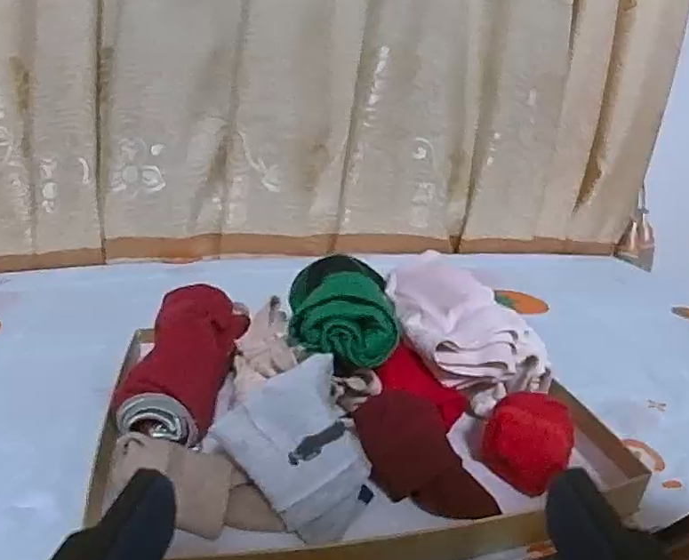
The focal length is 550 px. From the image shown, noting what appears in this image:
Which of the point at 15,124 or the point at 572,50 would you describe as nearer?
the point at 15,124

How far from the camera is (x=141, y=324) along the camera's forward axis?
0.513m

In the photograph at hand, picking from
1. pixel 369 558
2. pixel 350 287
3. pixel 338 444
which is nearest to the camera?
pixel 369 558

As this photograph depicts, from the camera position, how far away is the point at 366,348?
12.72 inches

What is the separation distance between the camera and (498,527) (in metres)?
0.236

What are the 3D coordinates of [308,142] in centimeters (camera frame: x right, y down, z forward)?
(-4.9, -18.3, 70.7)

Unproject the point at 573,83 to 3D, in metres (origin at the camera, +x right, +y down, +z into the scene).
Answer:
(0.340, -0.303, 0.729)

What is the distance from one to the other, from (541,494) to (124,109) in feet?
2.012

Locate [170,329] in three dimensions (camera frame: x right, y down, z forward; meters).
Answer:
(-0.118, 0.032, 0.353)

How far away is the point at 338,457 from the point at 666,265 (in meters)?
0.978

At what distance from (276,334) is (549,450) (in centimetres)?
19.7

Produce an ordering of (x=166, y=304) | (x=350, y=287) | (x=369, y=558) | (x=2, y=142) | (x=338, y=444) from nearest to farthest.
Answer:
(x=369, y=558), (x=338, y=444), (x=350, y=287), (x=166, y=304), (x=2, y=142)

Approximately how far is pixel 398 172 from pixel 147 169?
1.110 feet

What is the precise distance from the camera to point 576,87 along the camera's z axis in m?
0.734

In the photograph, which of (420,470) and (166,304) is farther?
(166,304)

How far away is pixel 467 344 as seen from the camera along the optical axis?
34.3cm

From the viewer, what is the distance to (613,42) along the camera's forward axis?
0.735 m

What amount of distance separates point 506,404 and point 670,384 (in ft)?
0.732

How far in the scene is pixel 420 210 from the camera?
773mm

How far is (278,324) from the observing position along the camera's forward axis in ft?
1.260

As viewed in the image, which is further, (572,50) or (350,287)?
(572,50)

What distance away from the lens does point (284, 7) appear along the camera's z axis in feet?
2.046

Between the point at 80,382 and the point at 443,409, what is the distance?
283 millimetres
